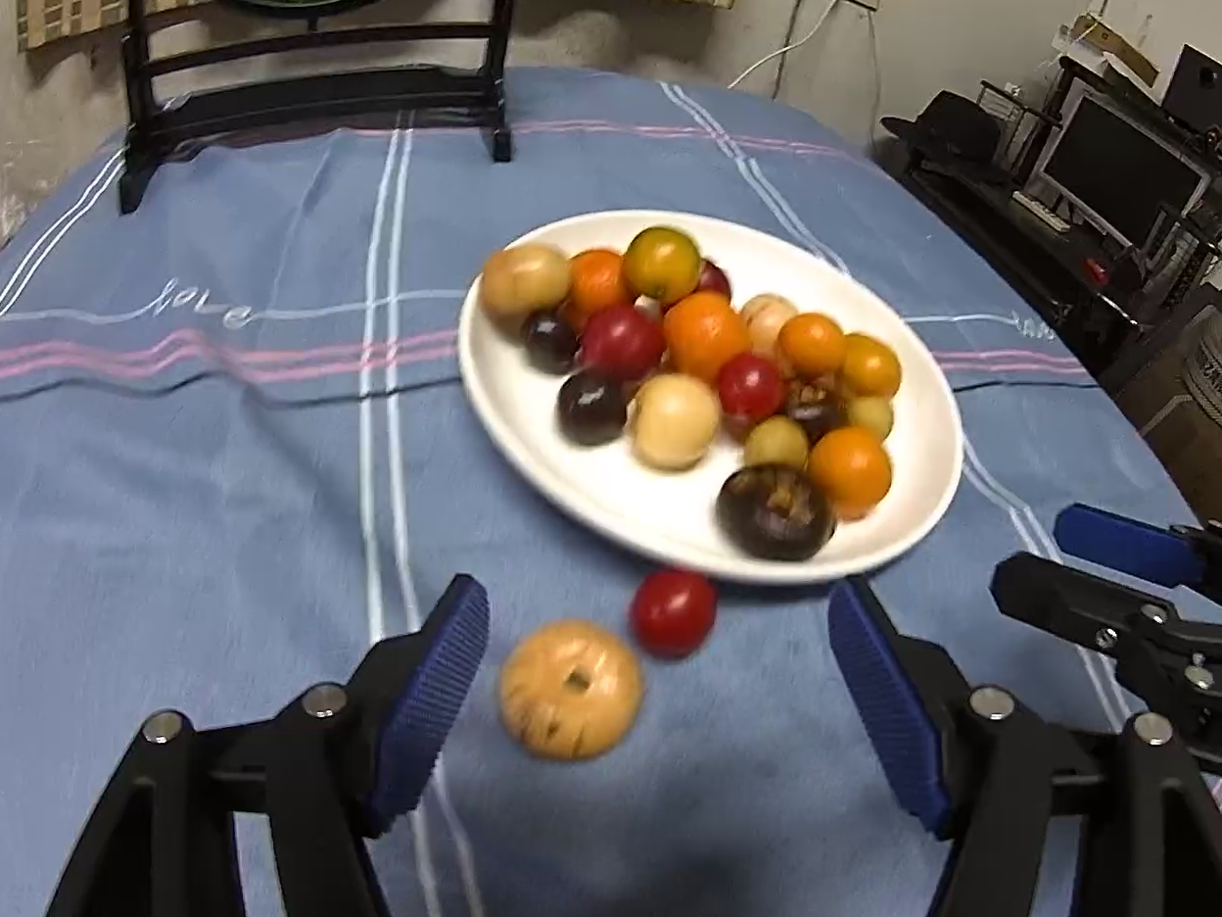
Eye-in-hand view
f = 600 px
Relative to the monitor located at x=1127, y=176, does the tan apple-like fruit located at x=571, y=691 belong to the background or the foreground of the shot?
Answer:
the foreground
If the gripper always grabs whichever remaining object is closest to the camera, would it grab the red fruit located at x=674, y=612 later than the monitor located at x=1127, y=176?
Answer:
no
